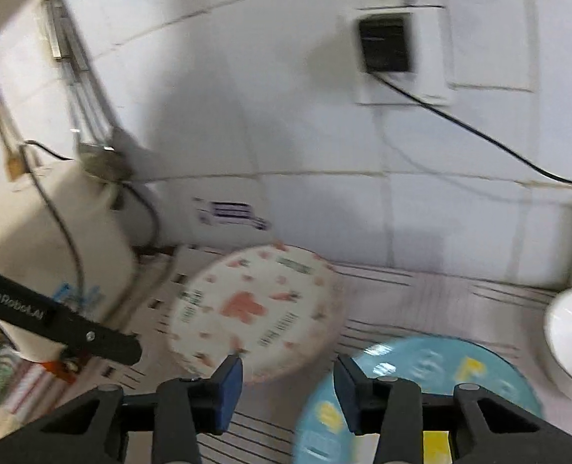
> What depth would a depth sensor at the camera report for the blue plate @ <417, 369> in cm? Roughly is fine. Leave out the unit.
29
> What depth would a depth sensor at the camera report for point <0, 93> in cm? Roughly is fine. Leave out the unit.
53
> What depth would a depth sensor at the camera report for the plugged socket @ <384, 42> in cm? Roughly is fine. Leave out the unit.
23
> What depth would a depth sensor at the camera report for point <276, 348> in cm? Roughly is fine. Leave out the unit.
38
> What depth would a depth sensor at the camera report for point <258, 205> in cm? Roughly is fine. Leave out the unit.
48
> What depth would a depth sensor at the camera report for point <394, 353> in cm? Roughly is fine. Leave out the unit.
31
